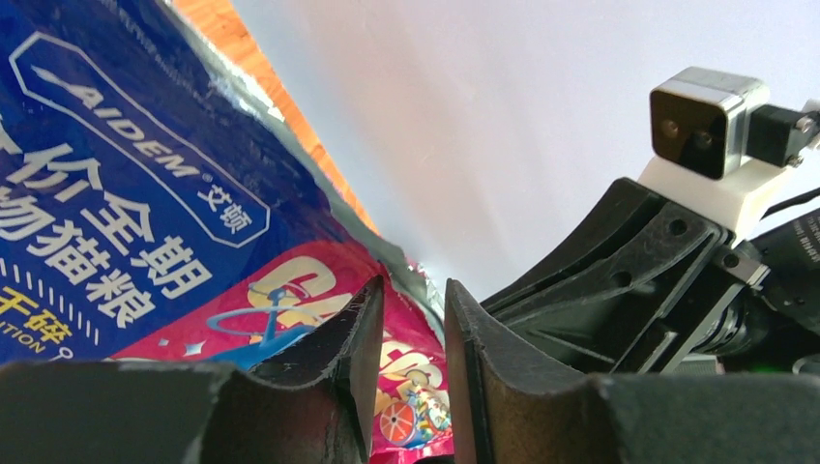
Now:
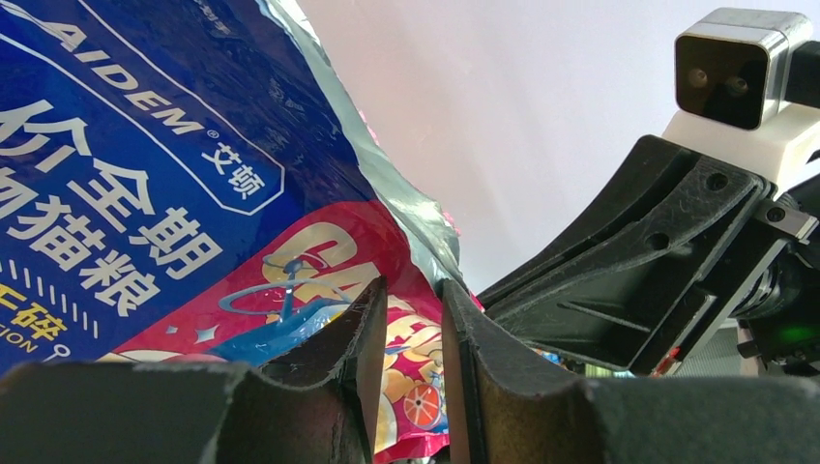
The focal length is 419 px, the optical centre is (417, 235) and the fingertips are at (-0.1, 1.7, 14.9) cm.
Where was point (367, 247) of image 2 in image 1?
[345, 281]
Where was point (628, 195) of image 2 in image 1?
[600, 233]
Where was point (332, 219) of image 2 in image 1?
[312, 255]
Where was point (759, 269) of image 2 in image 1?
[717, 310]
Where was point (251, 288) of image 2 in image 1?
[237, 311]
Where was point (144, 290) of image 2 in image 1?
[141, 306]
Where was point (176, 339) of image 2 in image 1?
[167, 351]
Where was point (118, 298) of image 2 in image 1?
[118, 311]
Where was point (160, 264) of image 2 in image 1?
[156, 284]
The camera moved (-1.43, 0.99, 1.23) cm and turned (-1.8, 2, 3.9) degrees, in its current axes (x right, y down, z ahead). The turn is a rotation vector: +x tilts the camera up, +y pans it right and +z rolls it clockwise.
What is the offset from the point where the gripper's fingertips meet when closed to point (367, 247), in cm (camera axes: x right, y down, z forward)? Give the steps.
Match in image 1: (345, 281)
Lens distortion: small
Corrected for the turn = (345, 281) rotated by (1.8, -2, -3.9) degrees = (333, 273)
Shift in x = 333 − 367 = -34 px
Pixels from centre = 333 − 417 = -84 px
Depth = (focal length × move right − pixels from centre × move ahead) ÷ shift = (419 × (-1.43) − (-84) × 1.23) ÷ (-34) = (-599.17 − (-103.32)) ÷ (-34) = -495.85 ÷ (-34) = 14.6 cm
Right of the camera = (x − centre x) × depth ÷ focal length = (367 − 417) × 14.6 ÷ 419 = -1.7 cm
Down from the camera = (y − centre y) × depth ÷ focal length = (247 − 235) × 14.6 ÷ 419 = 0.4 cm
From the fingertips = (right, down, depth) − fingertips = (-1.7, 0.4, 14.6) − (-0.1, 1.7, 14.9) = (-1.6, -1.3, -0.3) cm
Would the fingertips close on that exact spot? maybe
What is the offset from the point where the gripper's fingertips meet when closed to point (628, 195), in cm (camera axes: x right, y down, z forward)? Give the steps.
Match in image 1: (600, 233)
Lens distortion: small
Corrected for the turn = (600, 233) rotated by (1.8, -2, -3.9) degrees = (582, 208)
Shift in x = 582 − 628 = -46 px
Pixels from centre = 582 − 417 = 165 px
Depth = (focal length × move right − pixels from centre × move ahead) ÷ shift = (419 × (-1.43) − 165 × 1.23) ÷ (-46) = (-599.17 − 202.95) ÷ (-46) = -802.12 ÷ (-46) = 17.4 cm
Right of the camera = (x − centre x) × depth ÷ focal length = (628 − 417) × 17.4 ÷ 419 = 8.8 cm
Down from the camera = (y − centre y) × depth ÷ focal length = (195 − 235) × 17.4 ÷ 419 = -1.7 cm
From the fingertips = (right, down, depth) − fingertips = (8.8, -1.7, 17.4) − (-0.1, 1.7, 14.9) = (8.9, -3.4, 2.5) cm
Would the fingertips close on that exact spot? no
